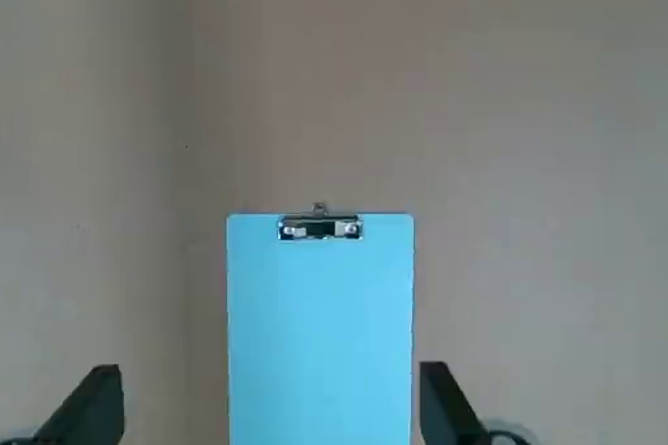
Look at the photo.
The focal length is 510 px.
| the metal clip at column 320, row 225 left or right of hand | right |
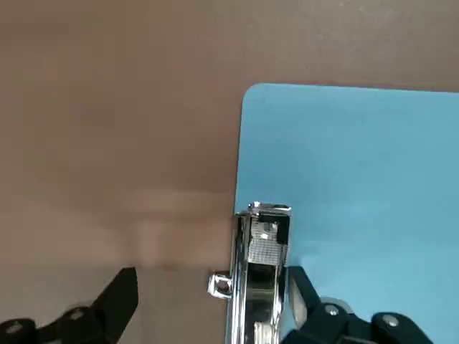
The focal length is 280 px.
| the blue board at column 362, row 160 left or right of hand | right |
